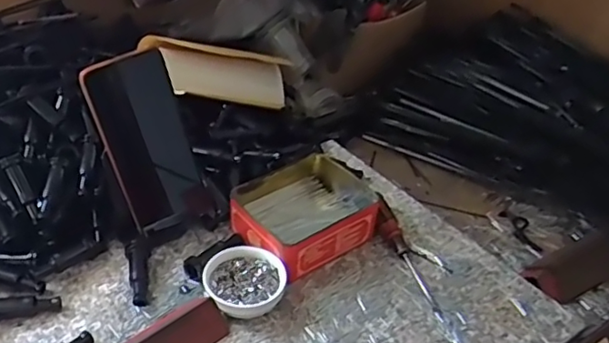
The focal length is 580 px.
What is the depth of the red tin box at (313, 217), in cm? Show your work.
Opposite edges: (247, 244), (364, 182)
Actual span: about 13.3 cm
Apparent span = sqrt((364 - 247)^2 + (244 - 182)^2) = 132 px
Distance = focal length * actual span / apparent span = 580 * 13.3 / 132 = 58.4 cm
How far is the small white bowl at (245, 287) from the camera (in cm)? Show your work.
Opposite edges: (201, 282), (287, 282)
Actual span: about 7.8 cm
Apparent span = 287 - 201 = 86 px
Distance = focal length * actual span / apparent span = 580 * 7.8 / 86 = 52.6 cm
